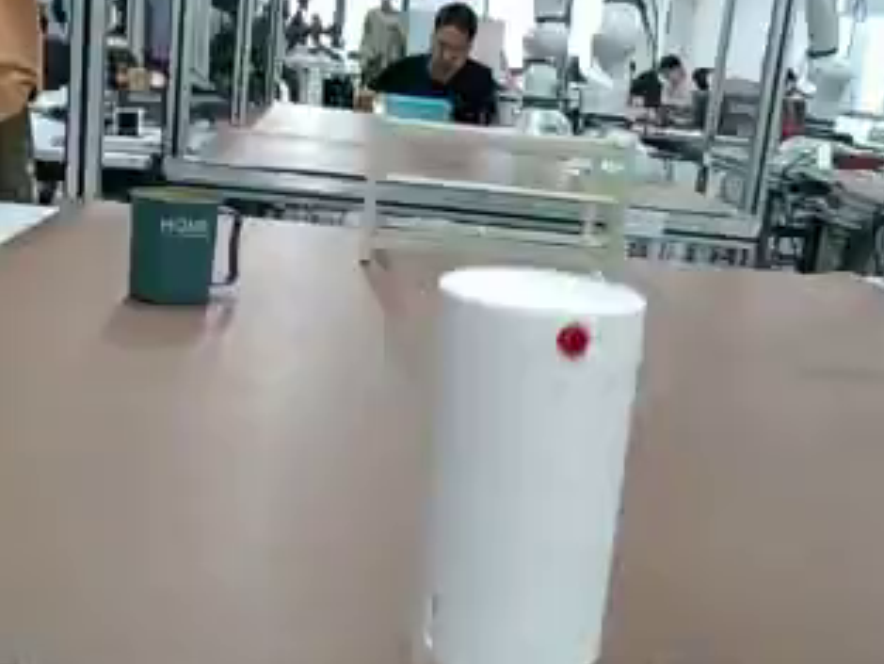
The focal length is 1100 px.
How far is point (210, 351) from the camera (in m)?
0.882
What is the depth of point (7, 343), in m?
0.842
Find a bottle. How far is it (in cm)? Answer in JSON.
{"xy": [540, 346], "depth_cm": 29.1}
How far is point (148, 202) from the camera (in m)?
0.983
